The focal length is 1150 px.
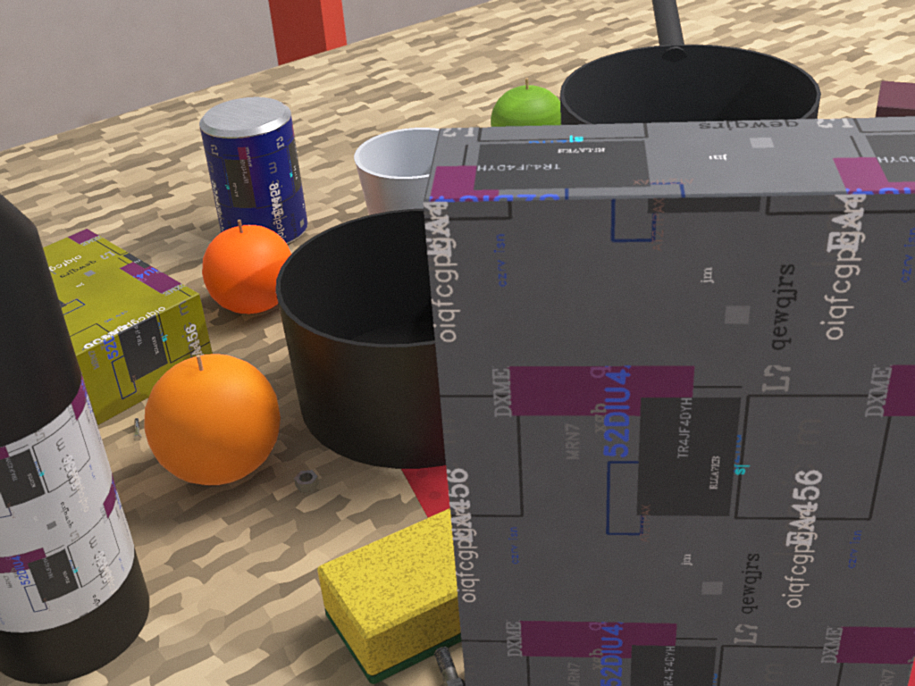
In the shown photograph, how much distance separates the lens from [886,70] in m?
1.199

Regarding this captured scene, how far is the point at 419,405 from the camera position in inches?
27.18

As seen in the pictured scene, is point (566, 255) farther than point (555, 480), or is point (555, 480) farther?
point (555, 480)

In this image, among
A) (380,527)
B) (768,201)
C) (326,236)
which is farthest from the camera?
(326,236)

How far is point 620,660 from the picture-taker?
19.71 inches

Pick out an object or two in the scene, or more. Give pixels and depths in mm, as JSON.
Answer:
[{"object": "sponge", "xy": [395, 598], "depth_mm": 582}, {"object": "bolt", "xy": [448, 668], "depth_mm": 578}]

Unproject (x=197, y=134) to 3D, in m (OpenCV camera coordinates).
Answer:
(-0.265, -0.213, 1.171)

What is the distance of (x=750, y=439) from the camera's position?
0.426 metres

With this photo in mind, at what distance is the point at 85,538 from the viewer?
0.565m

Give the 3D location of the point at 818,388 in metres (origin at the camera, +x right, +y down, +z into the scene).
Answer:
(0.129, 0.016, 0.410)

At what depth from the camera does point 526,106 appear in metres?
1.034

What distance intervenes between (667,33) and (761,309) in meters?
0.659

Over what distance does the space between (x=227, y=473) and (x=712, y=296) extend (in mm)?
386

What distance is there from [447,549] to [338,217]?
46.3 centimetres

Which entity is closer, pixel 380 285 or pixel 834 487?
pixel 834 487

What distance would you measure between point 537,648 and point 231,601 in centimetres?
21.2

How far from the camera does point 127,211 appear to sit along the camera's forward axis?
1039 mm

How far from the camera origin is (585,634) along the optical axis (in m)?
0.493
